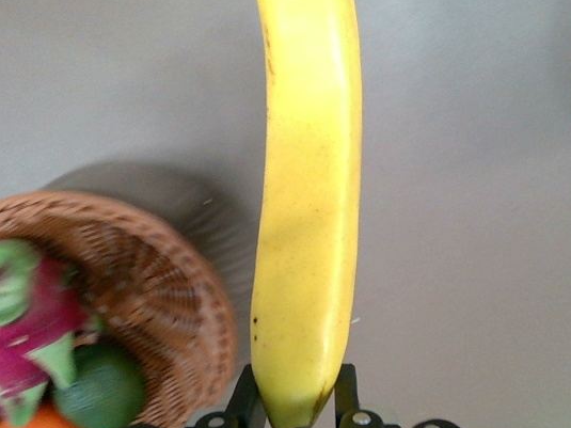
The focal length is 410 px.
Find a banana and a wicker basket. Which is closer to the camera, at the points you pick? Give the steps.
Banana: at (303, 289), depth ~ 13.1 cm
Wicker basket: at (158, 295), depth ~ 36.9 cm
Compare the depths: 13.1 < 36.9
Answer: banana
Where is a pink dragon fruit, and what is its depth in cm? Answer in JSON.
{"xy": [32, 311], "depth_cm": 28.2}
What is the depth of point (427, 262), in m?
0.403
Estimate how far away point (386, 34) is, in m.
0.336
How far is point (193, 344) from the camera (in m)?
0.372
